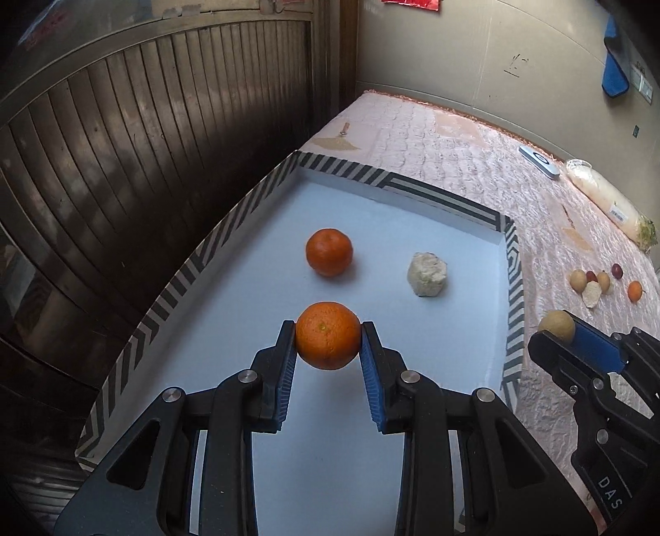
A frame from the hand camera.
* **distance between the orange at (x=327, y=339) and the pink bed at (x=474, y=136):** 19.0 inches
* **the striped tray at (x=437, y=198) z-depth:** 8.2 inches
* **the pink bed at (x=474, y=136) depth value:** 14.8 inches
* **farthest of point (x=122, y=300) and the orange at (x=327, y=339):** point (x=122, y=300)
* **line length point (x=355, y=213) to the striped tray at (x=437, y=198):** 3.0 inches
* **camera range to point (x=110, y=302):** 7.9 inches
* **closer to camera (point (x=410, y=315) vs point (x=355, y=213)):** point (x=410, y=315)
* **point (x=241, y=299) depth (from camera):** 6.9 inches
